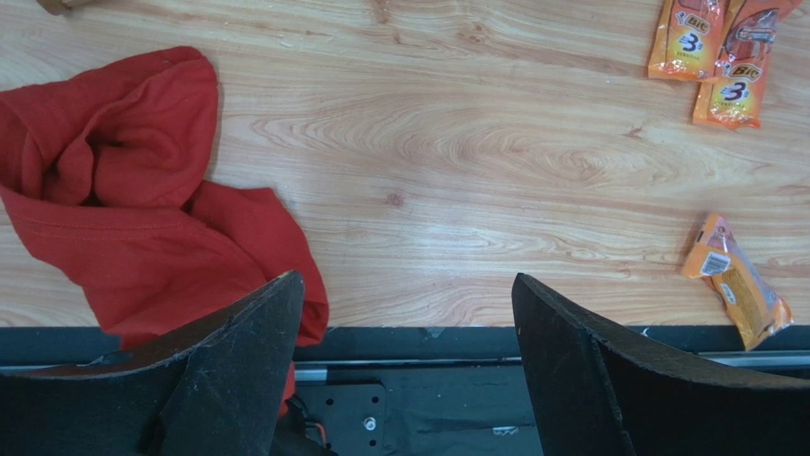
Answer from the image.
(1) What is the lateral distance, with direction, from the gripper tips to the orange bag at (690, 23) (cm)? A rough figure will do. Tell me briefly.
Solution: My estimate is 28 cm to the right.
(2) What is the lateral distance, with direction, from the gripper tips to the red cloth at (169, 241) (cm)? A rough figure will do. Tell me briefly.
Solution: My estimate is 17 cm to the left.
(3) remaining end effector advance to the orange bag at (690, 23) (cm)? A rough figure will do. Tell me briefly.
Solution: It's 34 cm.
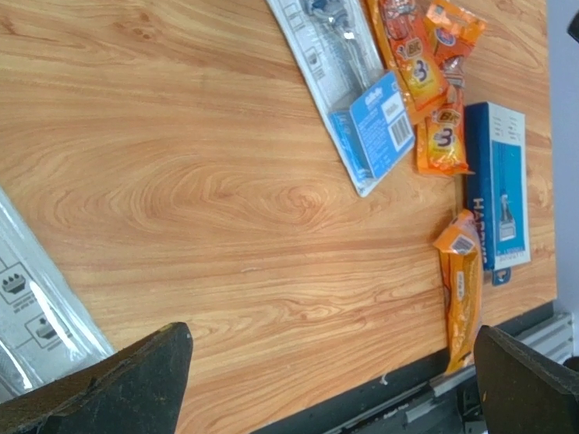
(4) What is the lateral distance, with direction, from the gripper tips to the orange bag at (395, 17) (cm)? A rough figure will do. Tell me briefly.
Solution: My estimate is 5 cm to the right.
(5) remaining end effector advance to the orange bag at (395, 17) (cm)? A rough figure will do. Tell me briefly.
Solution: It's 40 cm.
